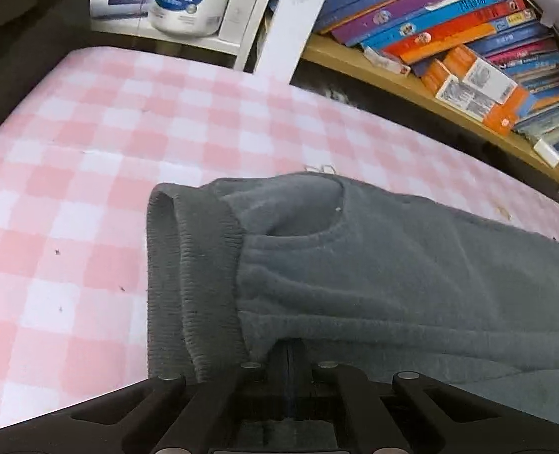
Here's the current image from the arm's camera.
Query: Which is closer: point (x=187, y=181), point (x=410, y=176)?
Options: point (x=187, y=181) | point (x=410, y=176)
Result: point (x=187, y=181)
Query: What is the Euclidean distance between point (x=89, y=367) and point (x=305, y=159)?
Options: 13 cm | 5 cm | 8 cm | 22 cm
Result: 22 cm
Query: What distance is point (x=305, y=159) from the camera at?
Options: 29 cm | 6 cm | 62 cm | 13 cm
Result: 29 cm
Query: Please report the distance between the lens and point (x=511, y=77).
Options: 13 cm | 7 cm | 24 cm | 45 cm
Result: 45 cm
